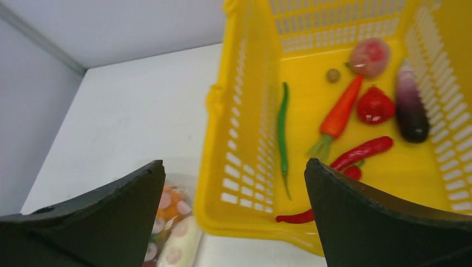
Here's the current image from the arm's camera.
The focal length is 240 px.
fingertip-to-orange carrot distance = 35.3 centimetres.
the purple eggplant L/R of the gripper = Right.
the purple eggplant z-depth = 39.3 centimetres.
